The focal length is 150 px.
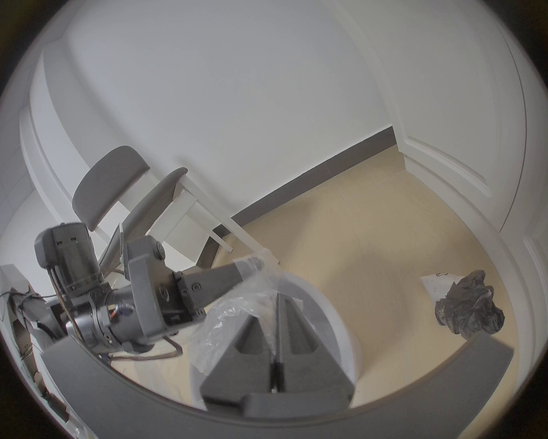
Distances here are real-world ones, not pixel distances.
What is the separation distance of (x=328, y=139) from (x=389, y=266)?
0.534 meters

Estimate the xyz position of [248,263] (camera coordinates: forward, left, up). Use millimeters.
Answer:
(123, 22, -38)

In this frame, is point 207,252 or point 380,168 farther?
point 207,252

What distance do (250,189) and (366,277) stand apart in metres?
0.637

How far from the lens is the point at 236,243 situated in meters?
0.818

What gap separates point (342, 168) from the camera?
2.101 feet

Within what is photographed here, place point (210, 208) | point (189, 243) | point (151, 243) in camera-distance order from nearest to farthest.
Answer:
point (151, 243), point (210, 208), point (189, 243)

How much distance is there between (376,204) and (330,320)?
1.472 ft

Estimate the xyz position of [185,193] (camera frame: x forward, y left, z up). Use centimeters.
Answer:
(33.2, 21.9, 6.4)

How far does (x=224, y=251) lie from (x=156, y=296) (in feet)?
2.709

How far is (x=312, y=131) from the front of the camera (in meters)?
0.551

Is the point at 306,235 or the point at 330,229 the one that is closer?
the point at 330,229

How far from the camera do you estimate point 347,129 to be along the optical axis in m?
0.526

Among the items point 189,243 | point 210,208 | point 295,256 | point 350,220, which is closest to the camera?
point 210,208

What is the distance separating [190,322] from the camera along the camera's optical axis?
0.090m

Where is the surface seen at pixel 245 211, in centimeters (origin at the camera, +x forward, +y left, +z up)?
(84.3, 16.2, 4.8)

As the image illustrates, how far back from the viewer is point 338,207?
52.3cm

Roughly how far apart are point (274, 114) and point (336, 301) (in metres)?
0.673

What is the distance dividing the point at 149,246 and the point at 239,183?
667 millimetres

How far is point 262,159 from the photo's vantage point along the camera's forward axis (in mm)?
648

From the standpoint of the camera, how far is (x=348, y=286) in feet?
1.061

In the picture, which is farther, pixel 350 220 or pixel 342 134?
pixel 342 134

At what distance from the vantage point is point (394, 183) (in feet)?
1.374
